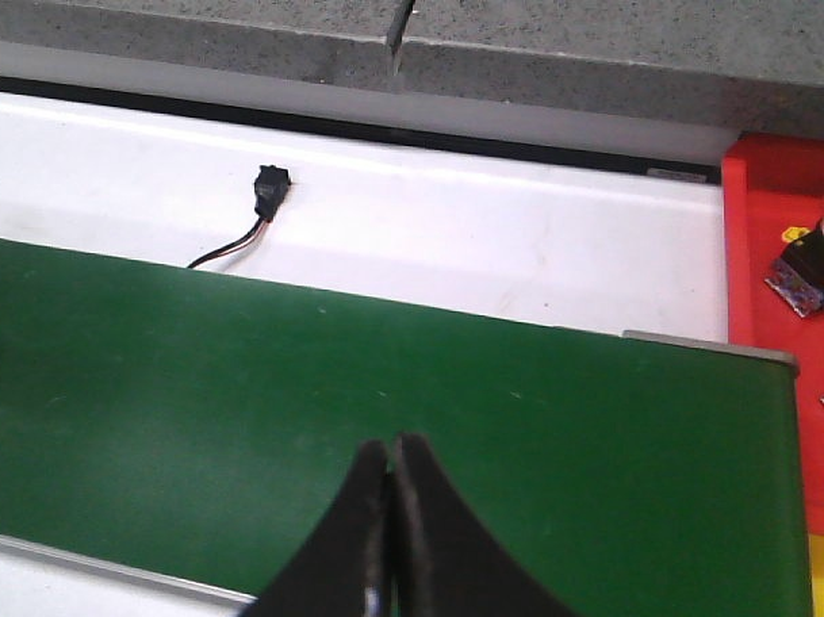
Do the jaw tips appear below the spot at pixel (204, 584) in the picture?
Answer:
No.
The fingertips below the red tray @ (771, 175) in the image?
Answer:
Yes.
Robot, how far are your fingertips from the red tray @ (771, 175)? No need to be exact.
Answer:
Approx. 0.41 m.
